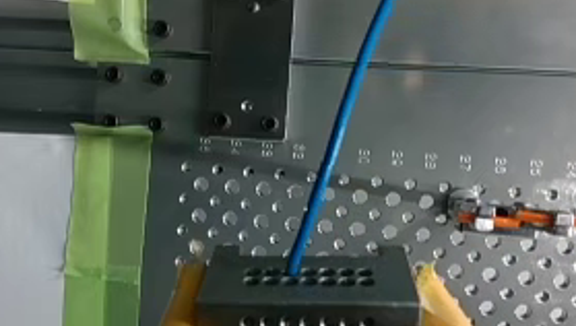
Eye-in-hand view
Estimate the true distance between the surface at (x=17, y=246) and the surface at (x=523, y=254).
31.8 centimetres
From this vantage point, how far off is the surface at (x=232, y=139)?
38.7 centimetres
Roughly how far is the surface at (x=285, y=244) from the surface at (x=232, y=139) in the actual scene?
7.3 centimetres
Say the depth of the surface at (x=523, y=254).
36.1 centimetres
What's the distance between the surface at (x=574, y=312) and the surface at (x=58, y=1)?
36.6 centimetres
Depth reading at the surface at (x=58, y=1)?
40.1 centimetres
